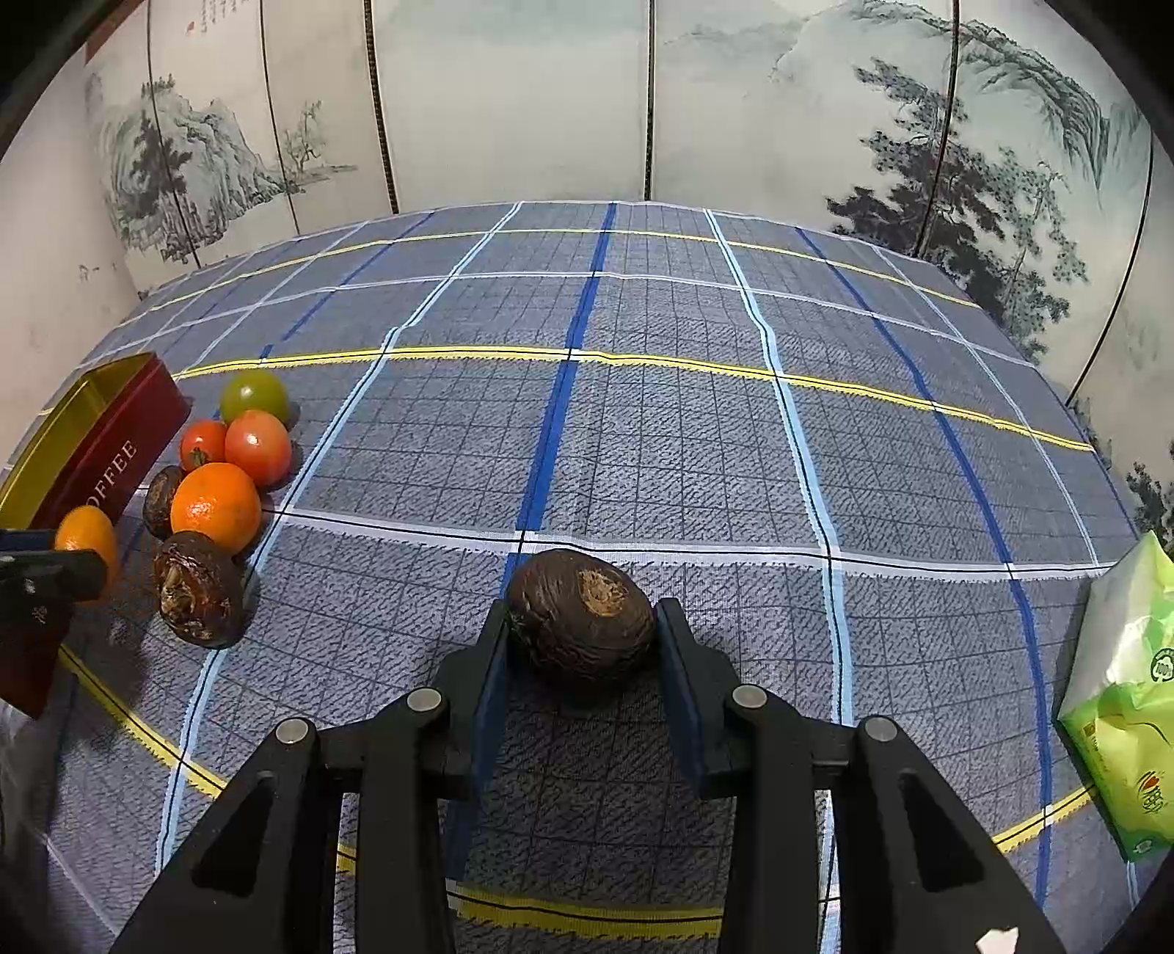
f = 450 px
If the camera pans right, does the green tomato at (258, 389) leave the frame later or earlier than whatever is at the centre right now?
earlier

If someone wrongly assumed the green tomato at (258, 389) and the dark brown wrinkled fruit at (580, 617) were equally far from the camera, would they underestimate or overestimate how big the dark brown wrinkled fruit at (580, 617) is compared with the green tomato at (258, 389)?
overestimate

If y increases upward from the bottom of the image, is the y of the dark brown wrinkled fruit at (580, 617) minus the y of the green tomato at (258, 389) positive or negative?
negative

To place a cup beside the dark brown wrinkled fruit at (580, 617) on the side away from the green tomato at (258, 389), should it go right or left of the dark brown wrinkled fruit at (580, 617) in the image?
right

With one ping from a sonar on the camera, would it pick up the echo off the green tomato at (258, 389) after the one off the dark brown wrinkled fruit at (580, 617)?
yes

